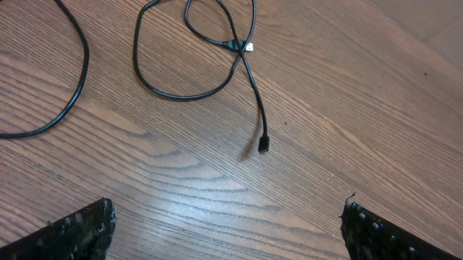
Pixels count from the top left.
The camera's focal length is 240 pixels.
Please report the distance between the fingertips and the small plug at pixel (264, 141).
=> Approximately 18.9 cm.
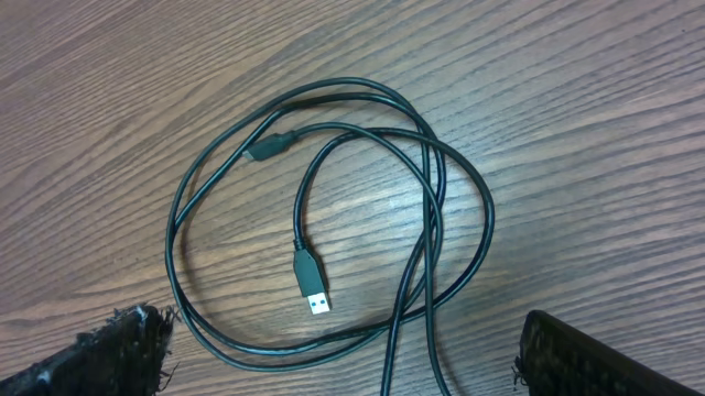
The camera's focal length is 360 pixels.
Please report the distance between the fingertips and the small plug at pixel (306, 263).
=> Approximately 12.6 cm.
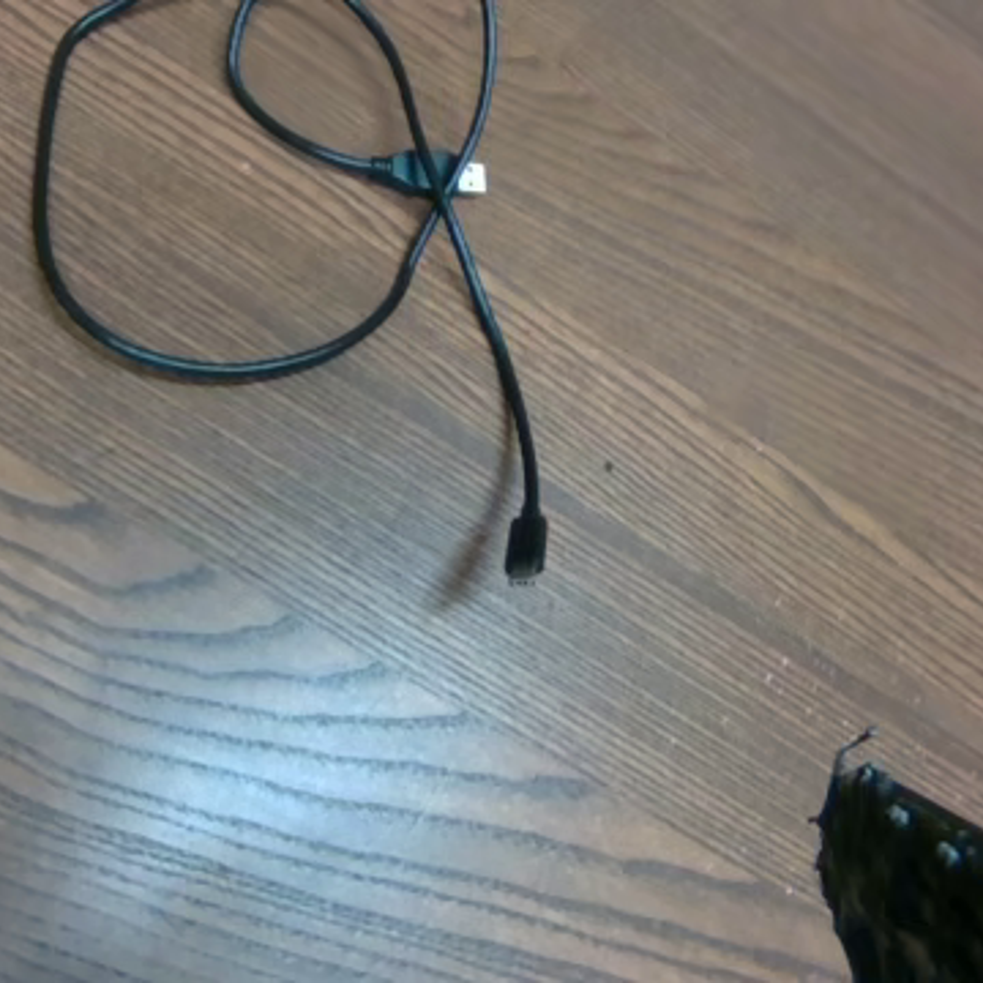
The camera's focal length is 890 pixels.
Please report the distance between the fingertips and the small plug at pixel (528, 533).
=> Approximately 19.2 cm.
